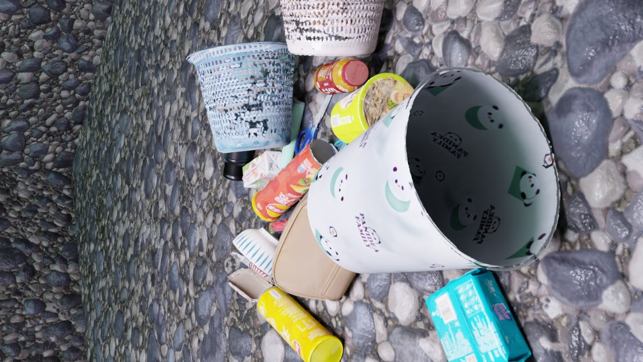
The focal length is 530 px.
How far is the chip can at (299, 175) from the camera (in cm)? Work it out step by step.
Edges: (257, 215), (332, 144)
Actual size parallel to the image plane: about 20.2 cm
Apparent size = sqrt((332 - 257)^2 + (215 - 144)^2) = 103 px
Distance from the camera = focal length * actual size / apparent size = 530 * 20.2 / 103 = 103.9 cm
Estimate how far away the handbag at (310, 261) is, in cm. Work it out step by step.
Edges: (291, 212), (342, 296)
Actual size parallel to the image plane: about 16.8 cm
Apparent size = sqrt((342 - 291)^2 + (296 - 212)^2) = 98 px
Distance from the camera = focal length * actual size / apparent size = 530 * 16.8 / 98 = 90.9 cm
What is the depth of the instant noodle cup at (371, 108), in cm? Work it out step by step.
Edges: (332, 131), (402, 77)
Actual size parallel to the image plane: about 14.1 cm
Apparent size = sqrt((402 - 332)^2 + (131 - 77)^2) = 88 px
Distance from the camera = focal length * actual size / apparent size = 530 * 14.1 / 88 = 84.9 cm
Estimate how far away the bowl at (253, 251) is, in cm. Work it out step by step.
Edges: (263, 228), (263, 276)
Actual size parallel to the image plane: about 10.1 cm
Apparent size = 276 - 228 = 48 px
Distance from the camera = focal length * actual size / apparent size = 530 * 10.1 / 48 = 111.5 cm
